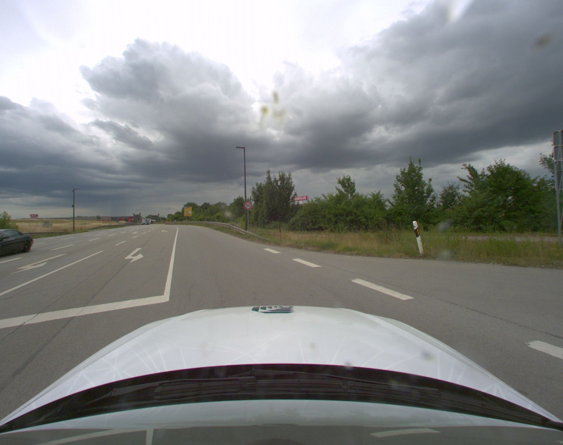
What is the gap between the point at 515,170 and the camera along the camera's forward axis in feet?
53.8

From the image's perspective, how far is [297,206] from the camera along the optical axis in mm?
25692

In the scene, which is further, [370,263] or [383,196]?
[383,196]

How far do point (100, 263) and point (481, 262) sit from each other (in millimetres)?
12108

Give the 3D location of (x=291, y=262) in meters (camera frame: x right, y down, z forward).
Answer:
(0.28, 1.20, 7.99)

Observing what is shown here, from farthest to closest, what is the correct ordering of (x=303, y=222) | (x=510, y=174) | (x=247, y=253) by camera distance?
(x=303, y=222)
(x=510, y=174)
(x=247, y=253)

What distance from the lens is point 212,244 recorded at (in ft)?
45.3

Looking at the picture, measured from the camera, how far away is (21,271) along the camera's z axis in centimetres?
792

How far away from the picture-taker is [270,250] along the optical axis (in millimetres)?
10531

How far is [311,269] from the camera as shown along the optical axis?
6.89m

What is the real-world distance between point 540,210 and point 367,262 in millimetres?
14311

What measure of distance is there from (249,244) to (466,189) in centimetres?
1623

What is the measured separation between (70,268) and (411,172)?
65.8ft

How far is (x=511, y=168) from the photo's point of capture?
641 inches

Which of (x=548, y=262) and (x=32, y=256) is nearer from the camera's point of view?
(x=548, y=262)

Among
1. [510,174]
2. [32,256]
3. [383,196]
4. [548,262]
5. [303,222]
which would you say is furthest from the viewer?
[303,222]

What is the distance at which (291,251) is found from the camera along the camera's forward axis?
393 inches

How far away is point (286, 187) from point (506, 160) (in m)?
16.5

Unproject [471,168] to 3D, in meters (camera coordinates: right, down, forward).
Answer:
(13.36, -3.79, 18.42)

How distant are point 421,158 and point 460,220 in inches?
211

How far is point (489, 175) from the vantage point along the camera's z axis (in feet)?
55.3

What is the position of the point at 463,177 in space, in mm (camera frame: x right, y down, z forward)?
(13416, -3314, 19337)
